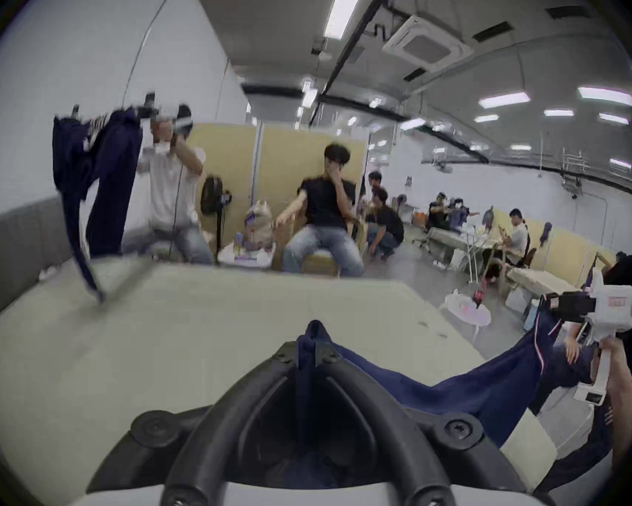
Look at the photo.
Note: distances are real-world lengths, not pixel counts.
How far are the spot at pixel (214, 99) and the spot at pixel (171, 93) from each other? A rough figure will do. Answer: About 5 ft, straight-line.
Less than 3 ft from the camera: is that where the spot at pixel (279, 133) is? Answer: No.
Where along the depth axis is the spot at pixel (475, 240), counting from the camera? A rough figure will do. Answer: 9 ft.
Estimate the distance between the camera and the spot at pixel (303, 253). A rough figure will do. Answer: Its depth is about 5 ft.
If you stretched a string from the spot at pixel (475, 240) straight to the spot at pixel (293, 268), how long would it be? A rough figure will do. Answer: ~10 ft
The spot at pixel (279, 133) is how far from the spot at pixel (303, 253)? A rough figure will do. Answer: Estimated: 4 ft.
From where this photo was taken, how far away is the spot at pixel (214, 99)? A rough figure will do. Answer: Around 8 ft.
